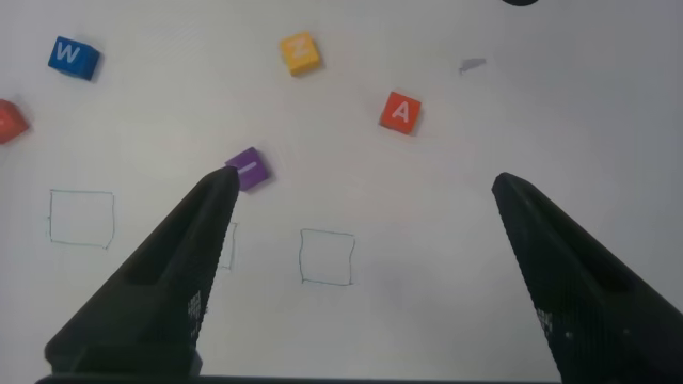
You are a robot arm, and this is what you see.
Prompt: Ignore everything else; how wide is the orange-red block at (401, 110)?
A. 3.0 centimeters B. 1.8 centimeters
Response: A. 3.0 centimeters

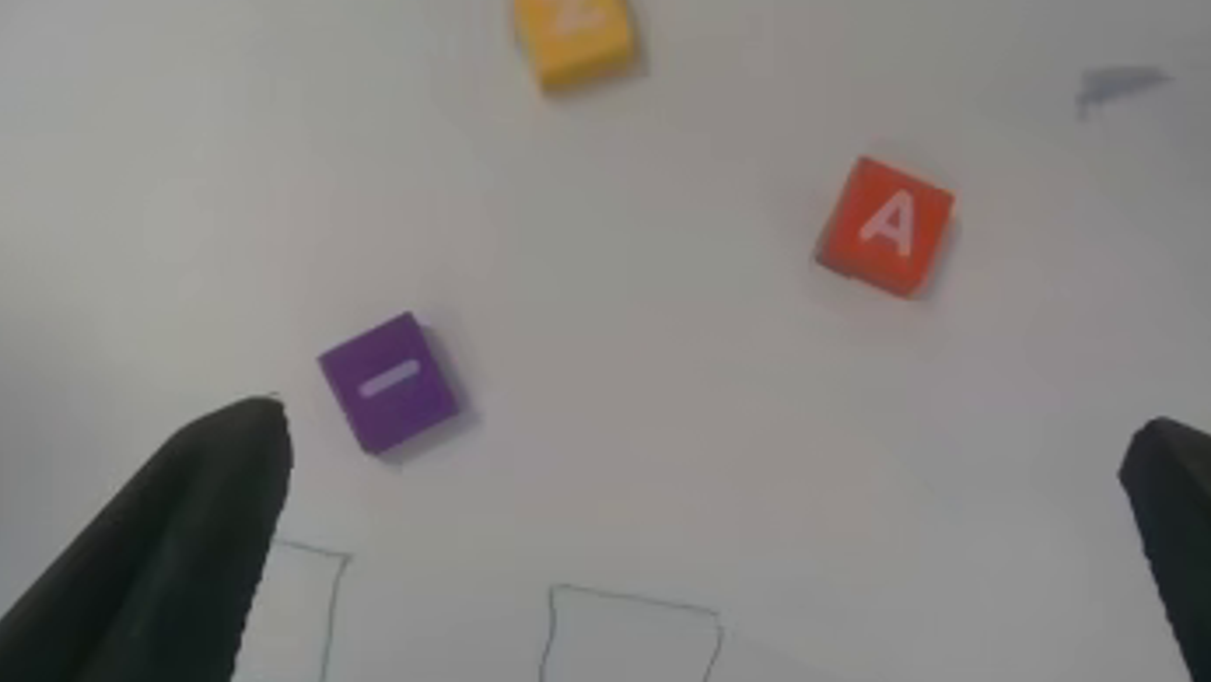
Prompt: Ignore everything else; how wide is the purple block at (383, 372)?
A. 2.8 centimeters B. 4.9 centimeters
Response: A. 2.8 centimeters

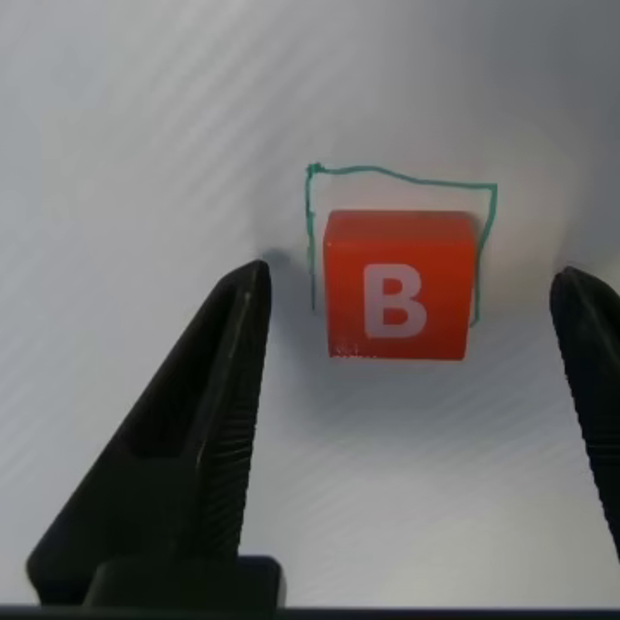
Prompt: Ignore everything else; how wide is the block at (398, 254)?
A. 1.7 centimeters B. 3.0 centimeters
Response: B. 3.0 centimeters

